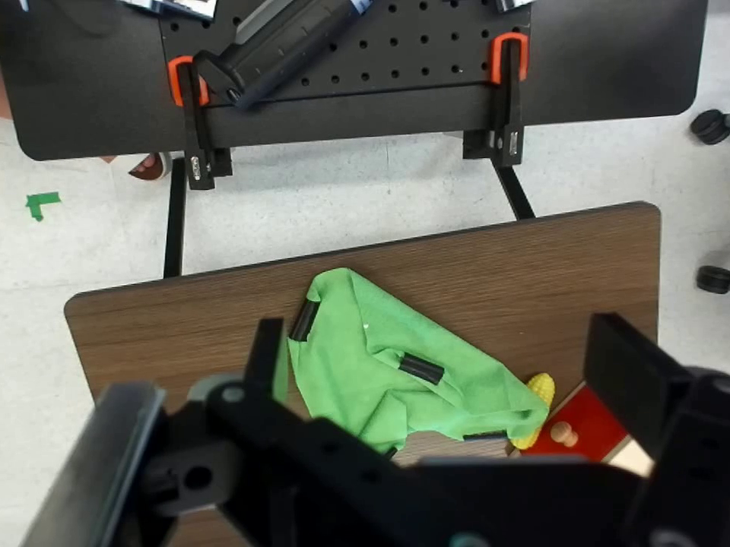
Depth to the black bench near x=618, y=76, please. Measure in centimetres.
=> 52.0 centimetres
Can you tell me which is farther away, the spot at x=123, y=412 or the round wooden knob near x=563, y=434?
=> the round wooden knob near x=563, y=434
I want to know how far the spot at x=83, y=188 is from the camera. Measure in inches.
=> 49.6 inches
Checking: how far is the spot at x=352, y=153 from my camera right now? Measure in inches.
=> 49.4 inches
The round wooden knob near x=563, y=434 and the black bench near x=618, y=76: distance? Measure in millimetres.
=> 357 millimetres
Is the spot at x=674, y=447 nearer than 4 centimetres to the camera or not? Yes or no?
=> no
